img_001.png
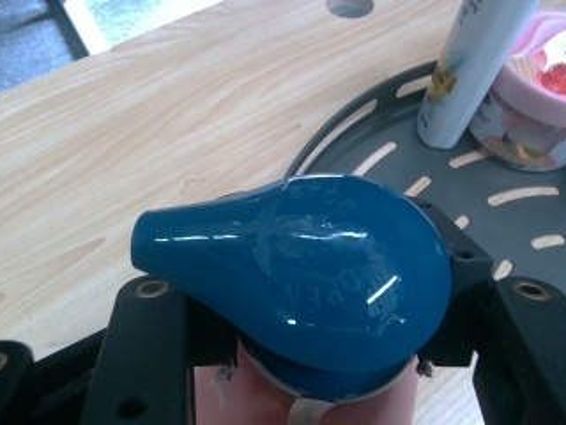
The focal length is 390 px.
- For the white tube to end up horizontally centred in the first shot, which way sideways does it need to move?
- left
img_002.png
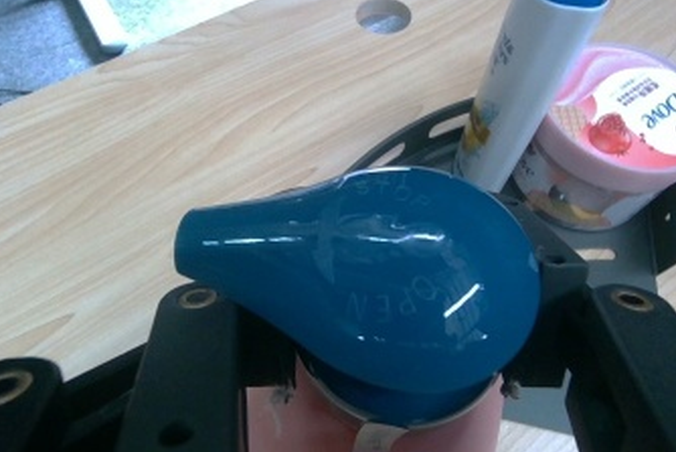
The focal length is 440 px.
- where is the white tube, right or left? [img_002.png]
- right
